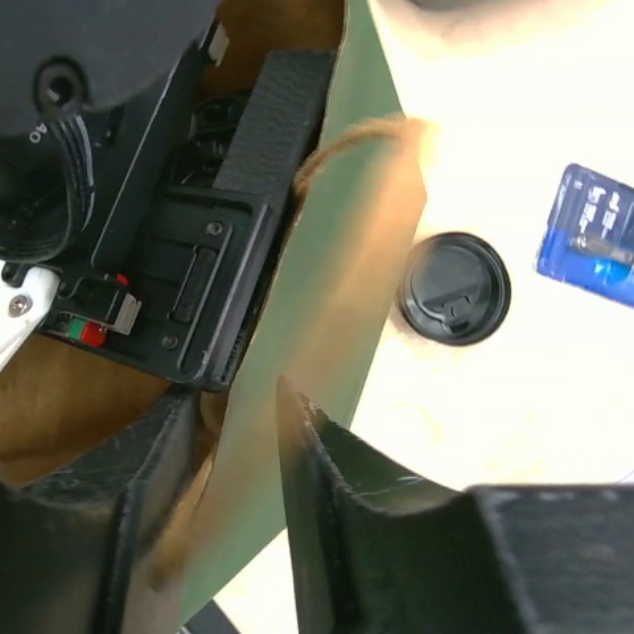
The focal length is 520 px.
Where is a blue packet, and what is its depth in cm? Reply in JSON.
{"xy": [606, 238], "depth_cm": 47.0}
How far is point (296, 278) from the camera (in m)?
0.148
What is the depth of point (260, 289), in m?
0.138
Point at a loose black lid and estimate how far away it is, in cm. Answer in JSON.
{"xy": [453, 288], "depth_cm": 43.1}
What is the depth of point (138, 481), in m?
0.074
